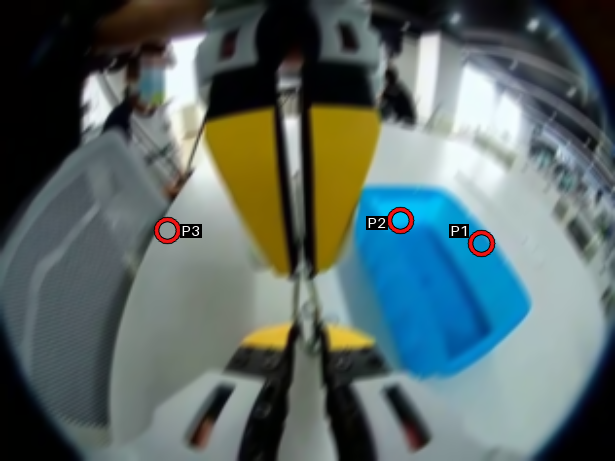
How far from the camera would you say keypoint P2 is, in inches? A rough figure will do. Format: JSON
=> {"answer_in": 8}
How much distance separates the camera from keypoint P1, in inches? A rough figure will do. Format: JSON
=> {"answer_in": 6}
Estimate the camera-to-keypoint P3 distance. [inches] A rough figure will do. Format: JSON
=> {"answer_in": 8}
